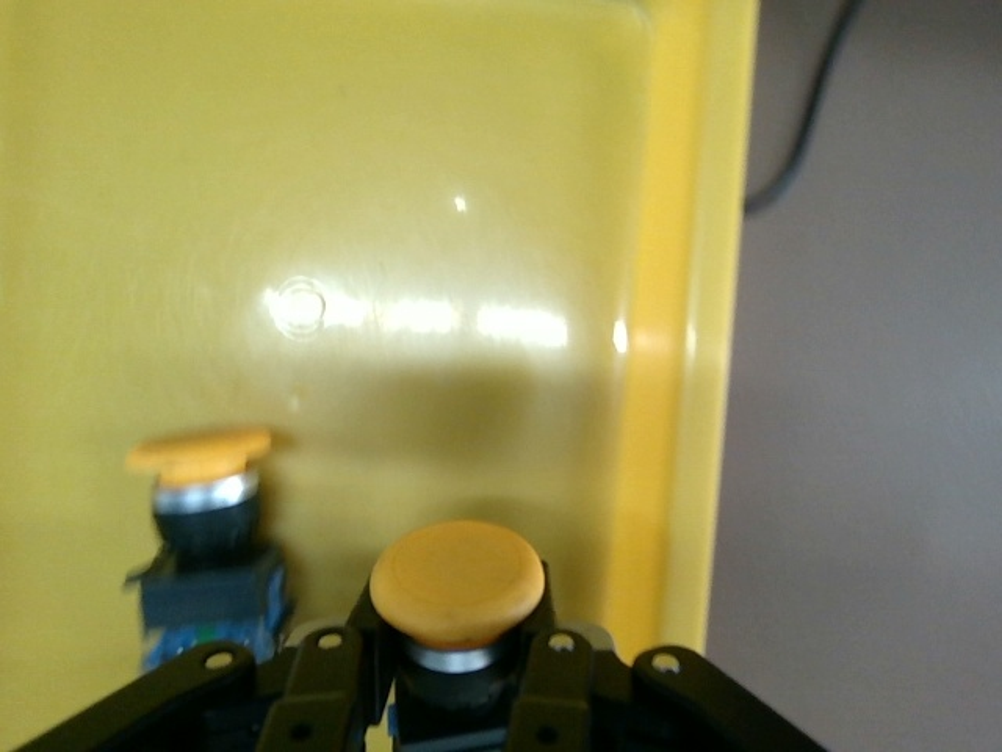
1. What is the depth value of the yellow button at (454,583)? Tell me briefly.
Looks like 129 mm.
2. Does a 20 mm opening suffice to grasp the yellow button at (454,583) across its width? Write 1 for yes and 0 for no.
0
